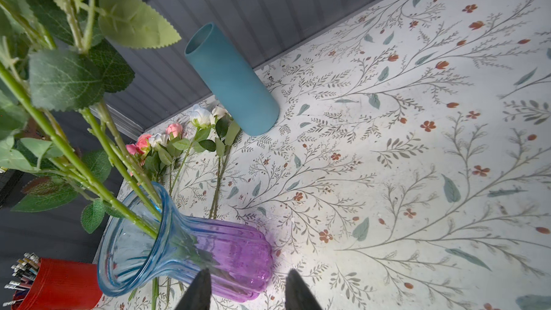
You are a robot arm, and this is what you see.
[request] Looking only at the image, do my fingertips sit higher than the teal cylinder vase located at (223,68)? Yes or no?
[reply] No.
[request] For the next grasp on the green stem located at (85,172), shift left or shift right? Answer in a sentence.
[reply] With the gripper as reference, the green stem located at (85,172) sits to the left.
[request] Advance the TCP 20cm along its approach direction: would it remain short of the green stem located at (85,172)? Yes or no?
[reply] no
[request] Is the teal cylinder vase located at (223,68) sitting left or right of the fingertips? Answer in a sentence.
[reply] The lateral correction needed for the teal cylinder vase located at (223,68) is to the left.
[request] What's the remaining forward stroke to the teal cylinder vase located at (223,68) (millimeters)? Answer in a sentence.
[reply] Depth-wise, along the approach, the teal cylinder vase located at (223,68) lies in front of the fingers by 320mm.
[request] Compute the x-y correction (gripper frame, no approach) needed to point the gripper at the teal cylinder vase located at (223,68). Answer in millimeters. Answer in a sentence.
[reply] Aligning the claw with the teal cylinder vase located at (223,68) in gripper coordinates takes 38mm to the left and 68mm up.
